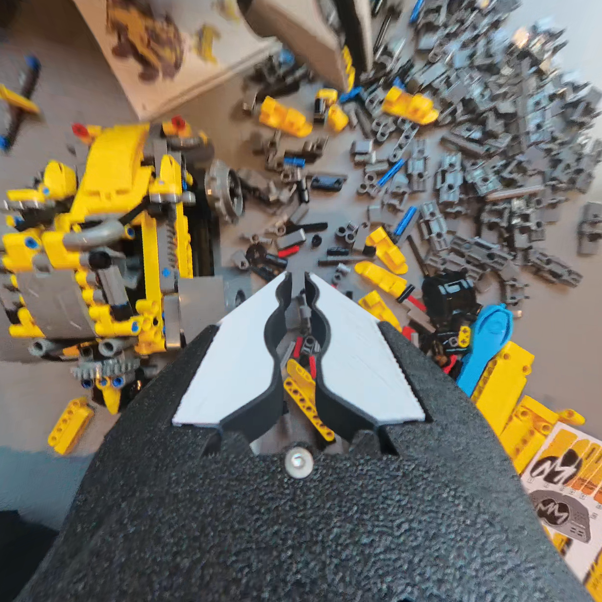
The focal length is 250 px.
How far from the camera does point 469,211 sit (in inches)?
7.15

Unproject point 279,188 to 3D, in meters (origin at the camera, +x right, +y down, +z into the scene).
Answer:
(-0.016, -0.085, 0.190)

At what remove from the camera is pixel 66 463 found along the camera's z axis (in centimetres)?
19.8

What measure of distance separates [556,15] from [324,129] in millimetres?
185

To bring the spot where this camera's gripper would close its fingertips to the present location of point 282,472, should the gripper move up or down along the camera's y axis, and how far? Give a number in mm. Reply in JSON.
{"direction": "down", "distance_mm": 48}

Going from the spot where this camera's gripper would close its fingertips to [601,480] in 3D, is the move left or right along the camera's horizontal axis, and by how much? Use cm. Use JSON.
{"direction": "right", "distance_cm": 22.3}

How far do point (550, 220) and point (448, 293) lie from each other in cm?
10.5

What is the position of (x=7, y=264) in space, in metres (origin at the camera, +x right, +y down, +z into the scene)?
(-0.121, -0.015, 0.104)

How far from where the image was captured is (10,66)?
19.2 cm

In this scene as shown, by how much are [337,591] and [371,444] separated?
2.6 centimetres

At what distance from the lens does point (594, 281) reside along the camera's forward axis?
0.188 metres

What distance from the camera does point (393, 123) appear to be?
0.610 ft

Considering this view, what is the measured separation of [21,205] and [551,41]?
35.0 cm

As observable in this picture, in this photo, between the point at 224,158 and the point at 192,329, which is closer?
the point at 192,329

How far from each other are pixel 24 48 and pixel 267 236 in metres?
0.233

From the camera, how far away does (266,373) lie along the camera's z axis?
76mm

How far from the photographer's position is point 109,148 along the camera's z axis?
146 mm

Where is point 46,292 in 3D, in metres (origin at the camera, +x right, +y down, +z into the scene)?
(-0.107, -0.004, 0.106)

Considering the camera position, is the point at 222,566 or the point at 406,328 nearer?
the point at 222,566

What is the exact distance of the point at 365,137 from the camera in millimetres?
187

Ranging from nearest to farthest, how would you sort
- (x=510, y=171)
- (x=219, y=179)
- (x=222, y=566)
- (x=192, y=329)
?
1. (x=222, y=566)
2. (x=192, y=329)
3. (x=219, y=179)
4. (x=510, y=171)

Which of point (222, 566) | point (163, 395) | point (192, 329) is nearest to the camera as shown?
point (222, 566)

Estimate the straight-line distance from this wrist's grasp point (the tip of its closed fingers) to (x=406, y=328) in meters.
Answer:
0.093

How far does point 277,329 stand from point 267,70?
0.198 metres

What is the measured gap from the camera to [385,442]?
0.199ft

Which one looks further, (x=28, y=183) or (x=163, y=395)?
(x=28, y=183)

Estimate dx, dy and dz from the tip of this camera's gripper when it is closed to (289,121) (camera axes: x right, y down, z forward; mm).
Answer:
(-8, -117, 32)
